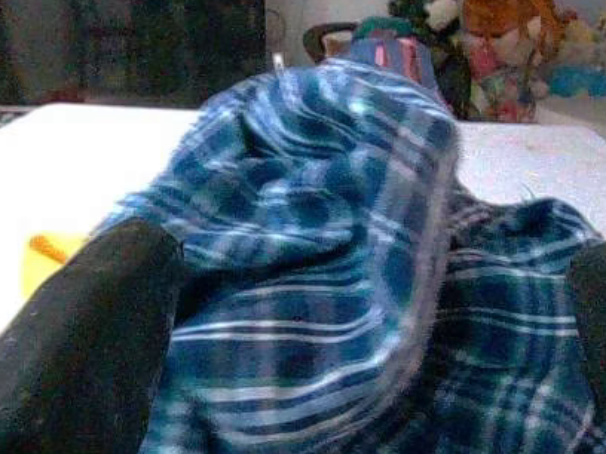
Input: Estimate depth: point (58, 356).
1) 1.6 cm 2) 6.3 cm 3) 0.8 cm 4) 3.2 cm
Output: 2
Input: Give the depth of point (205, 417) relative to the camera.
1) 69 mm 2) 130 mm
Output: 2
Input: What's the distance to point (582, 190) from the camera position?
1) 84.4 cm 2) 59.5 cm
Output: 2
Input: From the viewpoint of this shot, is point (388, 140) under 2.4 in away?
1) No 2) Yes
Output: 1
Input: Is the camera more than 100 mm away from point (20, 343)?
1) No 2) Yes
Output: 1
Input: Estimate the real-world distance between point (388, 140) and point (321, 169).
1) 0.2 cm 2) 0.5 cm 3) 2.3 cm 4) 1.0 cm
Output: 3
